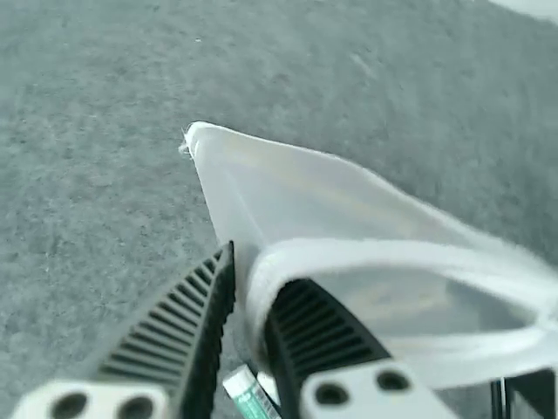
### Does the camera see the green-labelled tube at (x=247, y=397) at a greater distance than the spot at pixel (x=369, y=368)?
Yep

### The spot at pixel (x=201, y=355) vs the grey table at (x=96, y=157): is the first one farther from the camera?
Nope

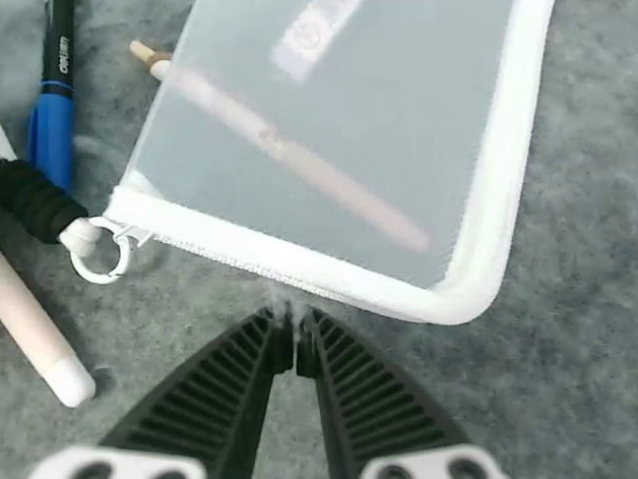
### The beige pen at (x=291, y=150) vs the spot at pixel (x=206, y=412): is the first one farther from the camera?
Yep

